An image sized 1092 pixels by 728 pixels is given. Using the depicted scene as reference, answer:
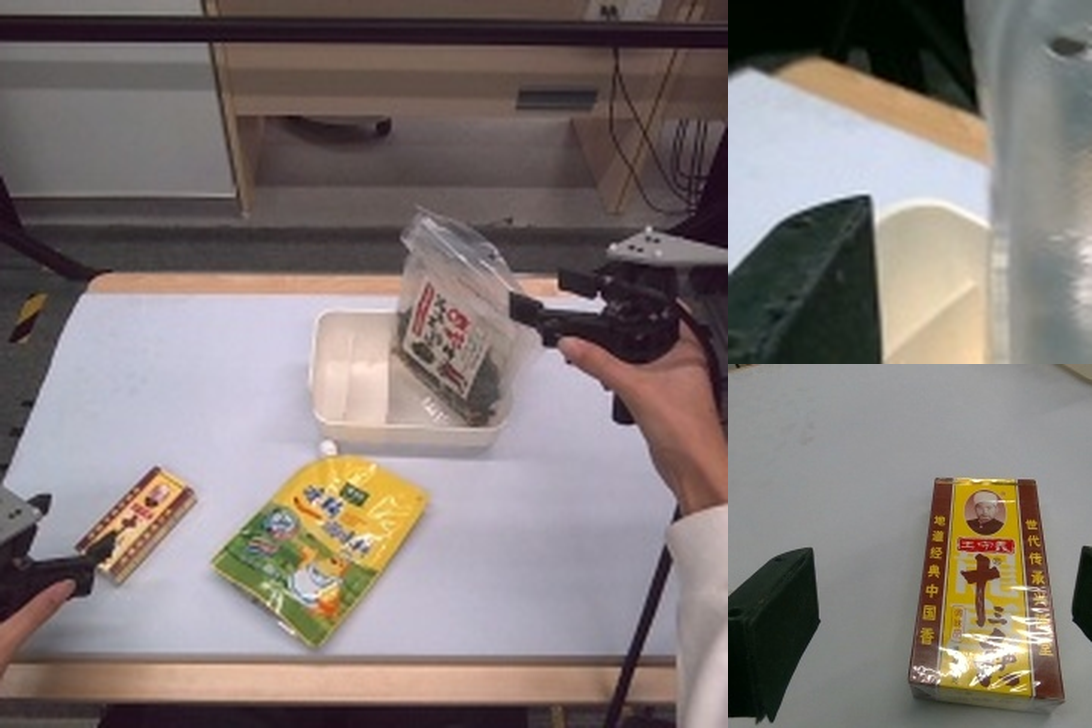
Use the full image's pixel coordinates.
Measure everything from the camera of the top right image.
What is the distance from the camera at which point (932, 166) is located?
1.856 ft

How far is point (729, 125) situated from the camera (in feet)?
2.186

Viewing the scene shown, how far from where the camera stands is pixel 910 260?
39.3 cm

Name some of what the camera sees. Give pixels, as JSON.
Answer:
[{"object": "bag", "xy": [1063, 313]}]

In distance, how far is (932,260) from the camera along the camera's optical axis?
39.4cm

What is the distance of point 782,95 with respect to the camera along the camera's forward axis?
2.253 ft

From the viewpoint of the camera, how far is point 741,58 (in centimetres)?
181.8

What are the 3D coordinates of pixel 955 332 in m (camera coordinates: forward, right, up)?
(0.378, 0.022, -0.069)

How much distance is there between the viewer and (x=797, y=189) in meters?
0.577

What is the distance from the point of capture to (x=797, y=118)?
25.73 inches
